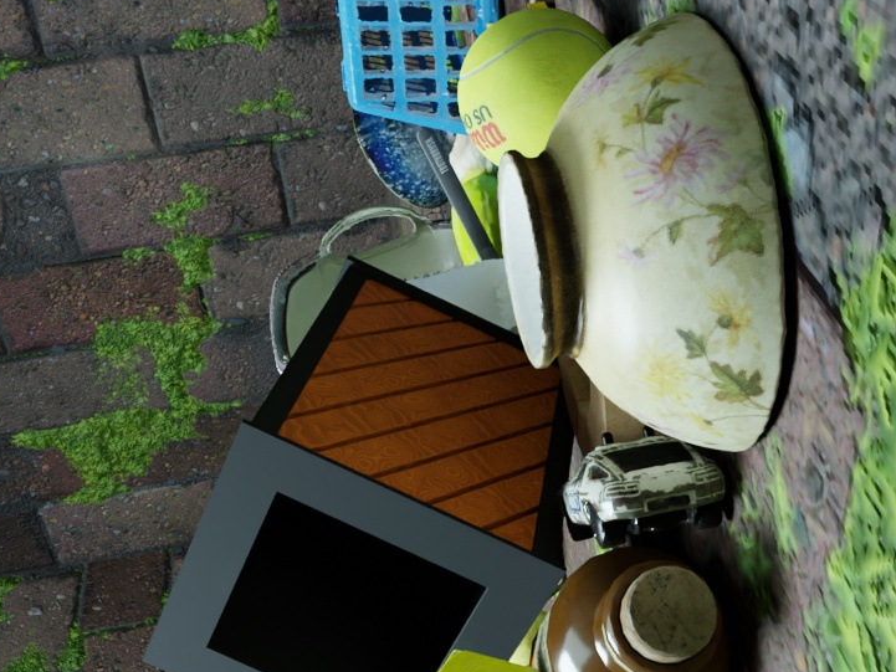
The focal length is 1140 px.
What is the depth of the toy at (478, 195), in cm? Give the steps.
Opposite edges: (466, 135), (475, 263)
Physical span ≈ 8.7 cm
Apparent span = √((475 − 466)² + (263 − 135)²) = 128 px
Distance from the camera = focal length × physical span ÷ apparent span = 1140 × 8.7 ÷ 128 = 77.5 cm
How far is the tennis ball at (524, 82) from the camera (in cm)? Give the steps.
Opposite edges: (576, 15), (484, 157)
Physical span ≈ 6.6 cm
Apparent span = √((576 − 484)² + (157 − 15)²) = 169 px
Distance from the camera = focal length × physical span ÷ apparent span = 1140 × 6.6 ÷ 169 = 44.5 cm
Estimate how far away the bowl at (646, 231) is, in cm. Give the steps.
Opposite edges: (673, 13), (718, 450)
Physical span ≈ 14.3 cm
Apparent span = √((718 − 673)² + (450 − 13)²) = 439 px
Distance from the camera = focal length × physical span ÷ apparent span = 1140 × 14.3 ÷ 439 = 37.1 cm
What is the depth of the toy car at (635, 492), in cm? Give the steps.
Opposite edges: (562, 492), (727, 492)
Physical span ≈ 6.2 cm
Apparent span = 727 − 562 = 165 px
Distance from the camera = focal length × physical span ÷ apparent span = 1140 × 6.2 ÷ 165 = 42.8 cm
